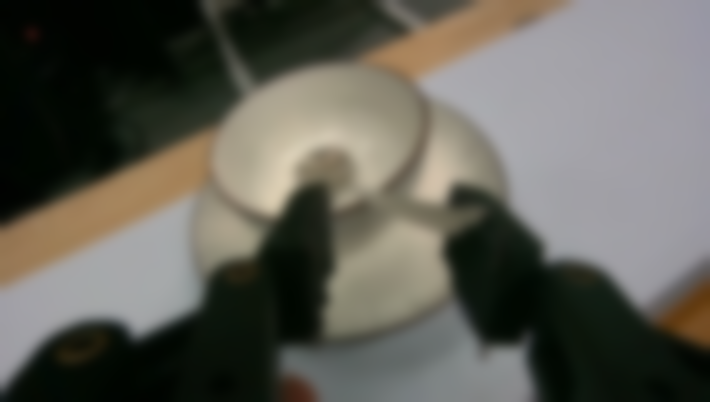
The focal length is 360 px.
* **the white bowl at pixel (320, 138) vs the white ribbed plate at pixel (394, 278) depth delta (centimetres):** 3
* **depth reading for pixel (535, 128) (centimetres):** 26
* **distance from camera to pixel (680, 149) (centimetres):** 23
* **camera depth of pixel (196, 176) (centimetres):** 31
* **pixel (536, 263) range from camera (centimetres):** 7
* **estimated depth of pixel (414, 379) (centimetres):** 17
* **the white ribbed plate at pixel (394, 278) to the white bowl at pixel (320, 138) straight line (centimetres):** 10
